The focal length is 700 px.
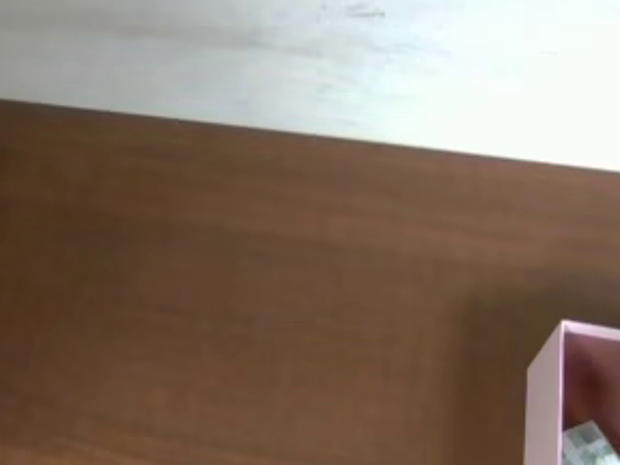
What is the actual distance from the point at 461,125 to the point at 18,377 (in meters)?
0.533

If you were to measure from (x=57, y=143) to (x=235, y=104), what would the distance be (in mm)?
219

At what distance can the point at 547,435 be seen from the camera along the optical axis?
1.841 ft

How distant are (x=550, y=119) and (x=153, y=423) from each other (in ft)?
1.684

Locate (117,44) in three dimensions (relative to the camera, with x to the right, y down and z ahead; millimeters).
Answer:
(-214, -207, 770)

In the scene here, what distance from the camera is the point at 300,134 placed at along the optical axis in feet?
2.746

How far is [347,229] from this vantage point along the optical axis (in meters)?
0.754

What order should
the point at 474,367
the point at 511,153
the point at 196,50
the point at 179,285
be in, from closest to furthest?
the point at 474,367 < the point at 179,285 < the point at 196,50 < the point at 511,153

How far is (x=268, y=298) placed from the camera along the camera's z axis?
697mm

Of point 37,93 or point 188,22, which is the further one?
point 37,93

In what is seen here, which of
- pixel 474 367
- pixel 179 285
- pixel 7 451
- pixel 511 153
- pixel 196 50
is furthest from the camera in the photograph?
pixel 511 153

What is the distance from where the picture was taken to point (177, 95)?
81.7 centimetres

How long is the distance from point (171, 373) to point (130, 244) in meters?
0.162

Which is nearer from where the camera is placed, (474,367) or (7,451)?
(7,451)

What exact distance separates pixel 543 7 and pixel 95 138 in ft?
1.645

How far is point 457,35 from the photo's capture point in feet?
2.307

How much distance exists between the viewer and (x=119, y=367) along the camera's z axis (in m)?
0.646

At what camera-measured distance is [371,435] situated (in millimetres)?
615

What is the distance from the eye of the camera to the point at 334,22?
0.710 metres

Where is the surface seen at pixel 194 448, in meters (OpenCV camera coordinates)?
(-0.102, 0.191, 0.600)

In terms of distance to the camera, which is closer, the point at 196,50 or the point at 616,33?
the point at 616,33

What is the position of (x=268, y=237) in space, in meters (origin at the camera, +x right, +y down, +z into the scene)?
(-0.047, 0.007, 0.745)

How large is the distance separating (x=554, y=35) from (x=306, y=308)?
348 mm
